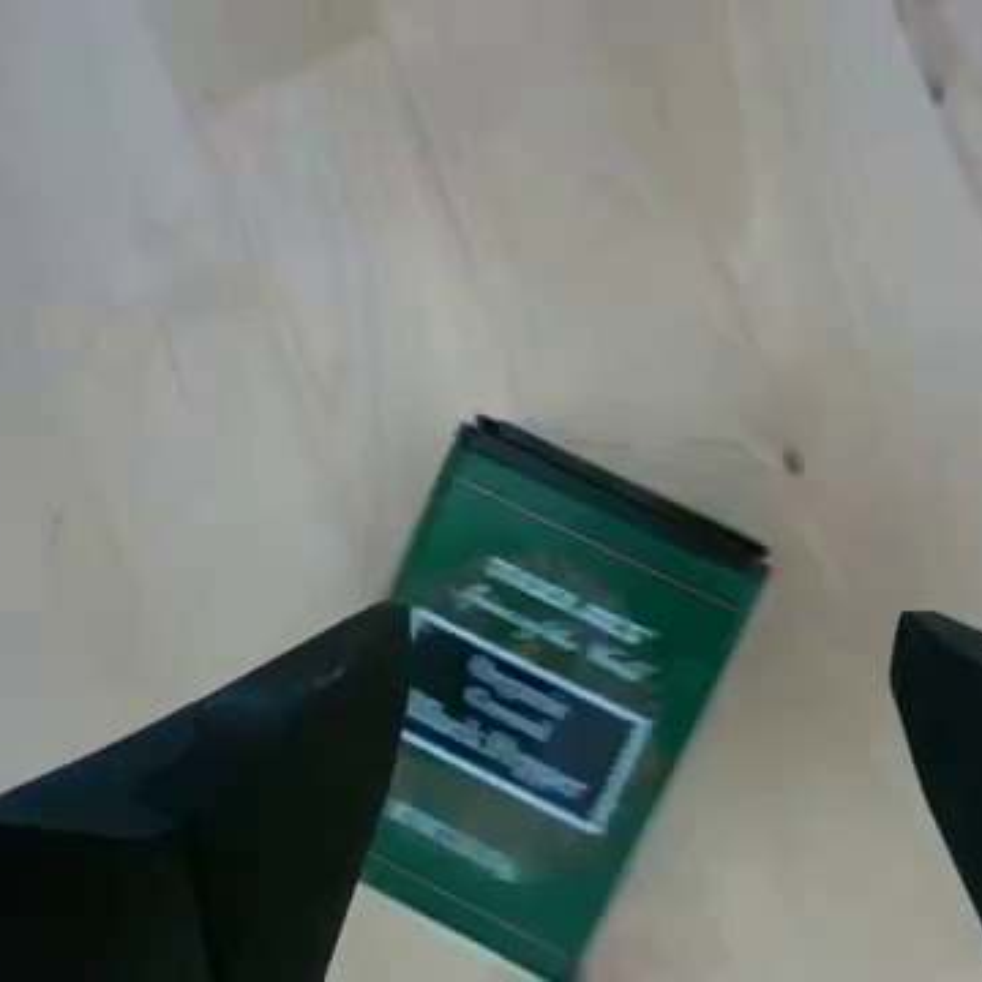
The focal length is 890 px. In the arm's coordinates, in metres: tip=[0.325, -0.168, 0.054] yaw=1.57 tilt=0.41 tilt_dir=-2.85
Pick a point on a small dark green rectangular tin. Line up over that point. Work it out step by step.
Small dark green rectangular tin: pixel (579, 590)
Going straight down, the gripper lands at: (662, 628)
Offset right in the picture ≈ -0.013 m
Offset up in the picture ≈ 0.006 m
Picture right, in the arm's axes = (cos(yaw), sin(yaw)) = (cos(1.57), sin(1.57)) = (0.001, 1.000)
Picture up, in the arm's axes = (-sin(yaw), cos(yaw)) = (-1.000, 0.001)
Move = offset right · picture right + offset up · picture up = -0.013 · (0.001, 1.000) + 0.006 · (-1.000, 0.001) = (-0.006, -0.013) m
Goal = tip + move = (0.325, -0.168) + (-0.006, -0.013) = (0.319, -0.181) m
Distance to move = √((-0.006)² + (-0.013)²) = 0.014 m
Lined up to begin with (within 0.02 m)? 0.014 < 0.02, so yes
